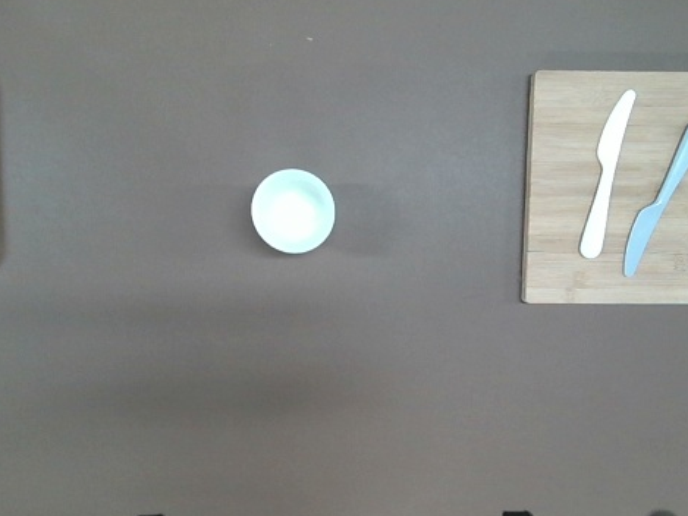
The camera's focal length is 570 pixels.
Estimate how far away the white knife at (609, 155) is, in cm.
57.3
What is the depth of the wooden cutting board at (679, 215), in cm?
58.7
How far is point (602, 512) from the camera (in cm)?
65.2
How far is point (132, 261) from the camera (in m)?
0.603
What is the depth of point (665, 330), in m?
0.622
